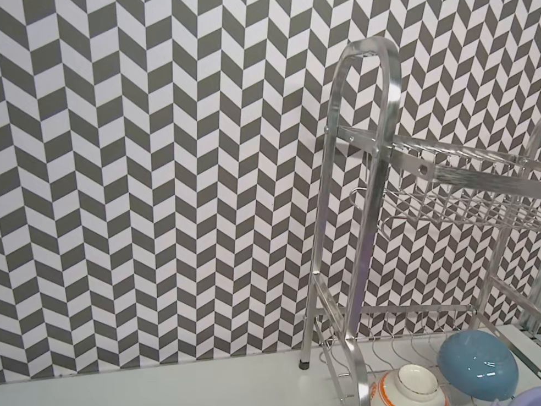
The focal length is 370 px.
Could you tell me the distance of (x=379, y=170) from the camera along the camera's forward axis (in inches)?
12.69

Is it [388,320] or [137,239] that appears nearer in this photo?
[137,239]

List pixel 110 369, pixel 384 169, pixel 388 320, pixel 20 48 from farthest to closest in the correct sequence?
pixel 388 320
pixel 110 369
pixel 20 48
pixel 384 169

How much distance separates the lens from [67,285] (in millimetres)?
511

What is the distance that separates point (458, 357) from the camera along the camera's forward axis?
45.6cm

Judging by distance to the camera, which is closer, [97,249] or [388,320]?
[97,249]

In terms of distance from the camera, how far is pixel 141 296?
1.748ft

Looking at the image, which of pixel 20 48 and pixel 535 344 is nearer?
pixel 20 48

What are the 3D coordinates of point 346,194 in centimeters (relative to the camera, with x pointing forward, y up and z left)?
(56.5, 0.9, -12.4)

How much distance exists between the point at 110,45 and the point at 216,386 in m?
0.40

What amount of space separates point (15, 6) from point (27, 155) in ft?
0.44

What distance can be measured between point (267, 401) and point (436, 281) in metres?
0.38

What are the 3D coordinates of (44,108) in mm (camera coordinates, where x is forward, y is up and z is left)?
(456, 87, 229)

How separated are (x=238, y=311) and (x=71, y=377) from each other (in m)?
0.23

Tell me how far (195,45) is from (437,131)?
36.2 cm

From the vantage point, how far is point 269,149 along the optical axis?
0.52 metres

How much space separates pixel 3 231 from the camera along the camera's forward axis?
481 mm

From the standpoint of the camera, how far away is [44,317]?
1.686 ft

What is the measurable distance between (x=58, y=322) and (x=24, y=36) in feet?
1.02

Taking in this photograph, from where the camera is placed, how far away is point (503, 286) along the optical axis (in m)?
0.53

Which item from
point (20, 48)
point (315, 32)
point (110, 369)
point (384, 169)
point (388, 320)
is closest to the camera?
point (384, 169)

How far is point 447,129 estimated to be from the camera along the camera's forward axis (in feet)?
1.86

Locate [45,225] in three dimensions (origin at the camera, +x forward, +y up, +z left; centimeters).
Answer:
(48.8, -3.1, 25.6)
